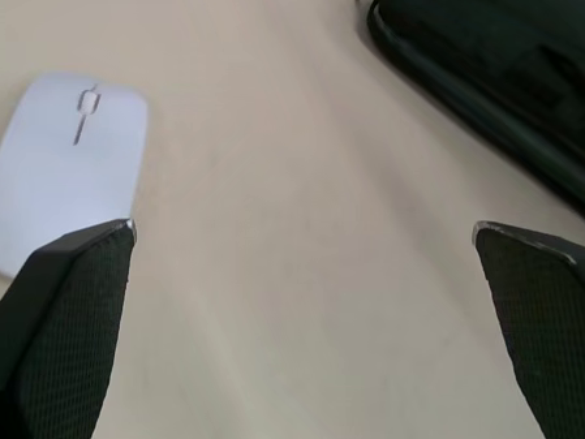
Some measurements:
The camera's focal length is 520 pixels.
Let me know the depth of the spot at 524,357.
It's 8.9 cm away.
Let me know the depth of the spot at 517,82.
It's 34.3 cm away.
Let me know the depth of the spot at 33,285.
It's 6.8 cm away.
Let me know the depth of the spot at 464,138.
It's 34.6 cm away.
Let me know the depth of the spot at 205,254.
It's 22.5 cm away.
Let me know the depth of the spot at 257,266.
It's 23.1 cm away.
